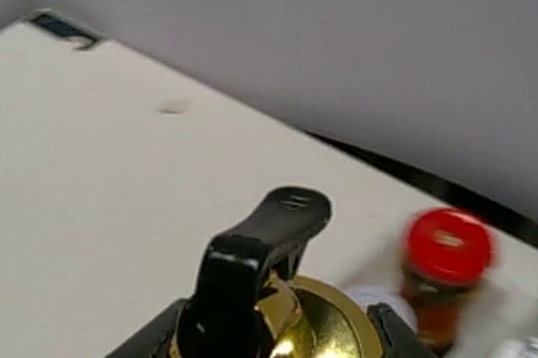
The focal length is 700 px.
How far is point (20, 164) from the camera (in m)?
0.71
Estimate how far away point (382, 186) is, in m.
0.71
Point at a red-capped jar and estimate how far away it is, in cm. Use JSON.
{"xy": [448, 252], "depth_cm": 48.1}
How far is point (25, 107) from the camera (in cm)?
76.7
